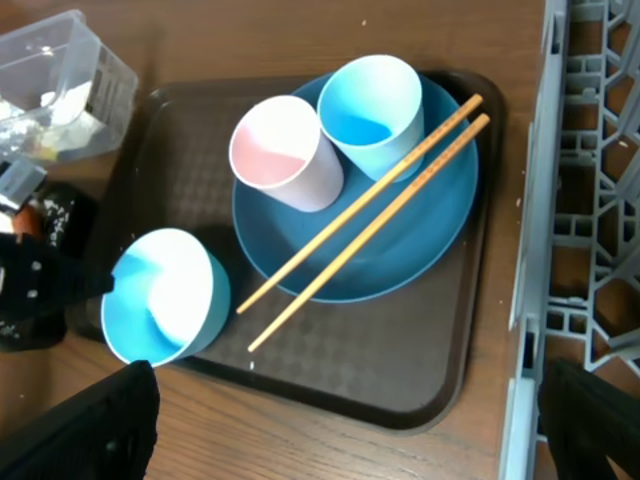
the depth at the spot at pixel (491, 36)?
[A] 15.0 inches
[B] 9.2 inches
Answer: A
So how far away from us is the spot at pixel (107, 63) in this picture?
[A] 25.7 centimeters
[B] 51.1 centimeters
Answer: B
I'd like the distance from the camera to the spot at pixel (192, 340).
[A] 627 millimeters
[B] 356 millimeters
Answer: B
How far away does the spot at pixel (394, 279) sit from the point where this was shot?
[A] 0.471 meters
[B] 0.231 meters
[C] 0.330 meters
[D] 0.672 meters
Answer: C
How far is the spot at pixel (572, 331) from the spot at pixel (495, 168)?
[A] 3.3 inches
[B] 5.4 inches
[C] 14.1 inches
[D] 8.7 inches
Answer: B
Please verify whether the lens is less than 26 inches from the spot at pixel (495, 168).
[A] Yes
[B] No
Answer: A
